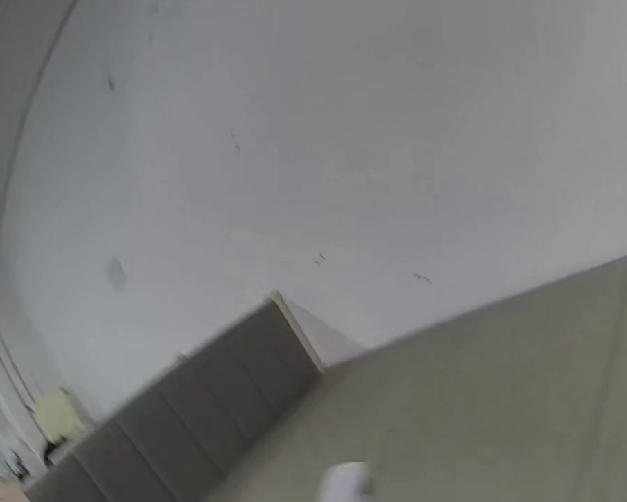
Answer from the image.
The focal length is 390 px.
Along the viewing direction, how far away is the point at (406, 179) in cm? Roughly is fine.
125

Give me the range from the camera to the point at (370, 457). Give it in cm. Roughly is fine.
68

Estimate, in the real 3D scene, the distance from the point at (128, 444) to the point at (130, 474). Give it in cm. Roughly is fine.
8

Which sits further from the lens, the point at (307, 307) or the point at (586, 271)?
point at (307, 307)

